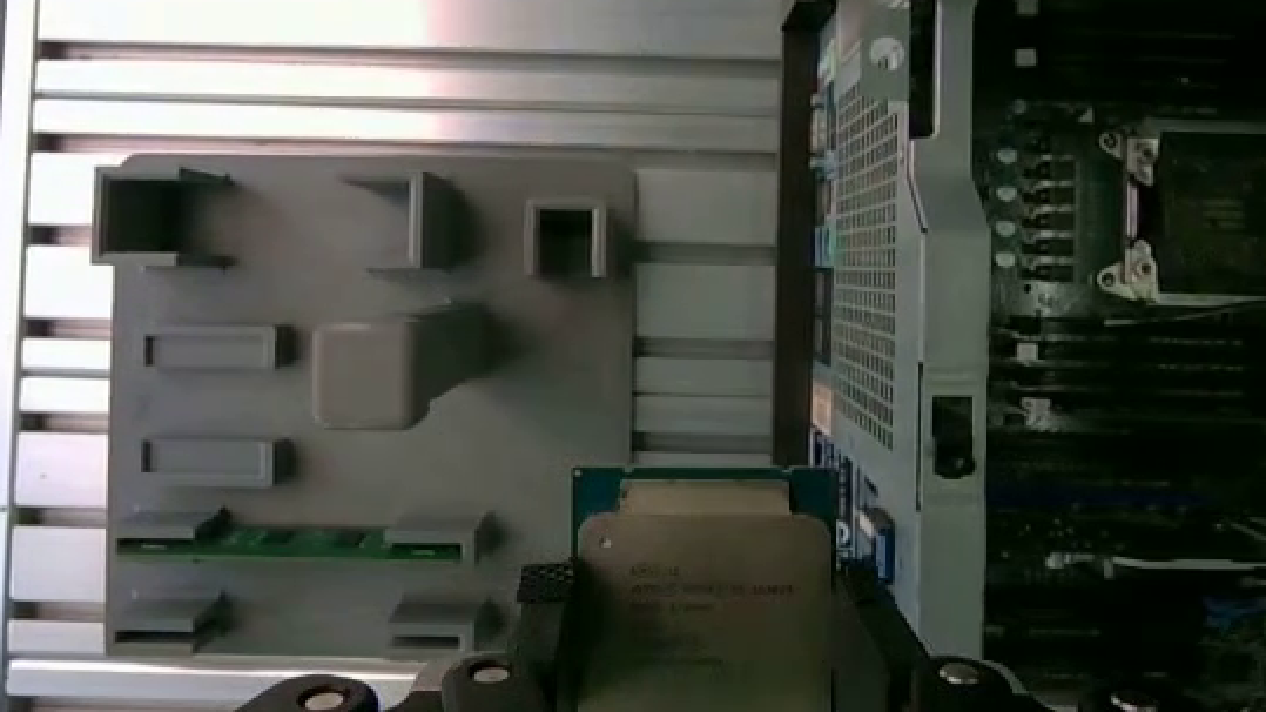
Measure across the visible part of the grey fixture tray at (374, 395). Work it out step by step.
True size: about 21.7 cm
Opposite edges: (112, 404), (631, 409)
Size in the image = sqrt((631 - 112)^2 + (409 - 404)^2) = 519 px
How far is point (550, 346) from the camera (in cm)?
38.9
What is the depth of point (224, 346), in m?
0.379
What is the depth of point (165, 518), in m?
0.373
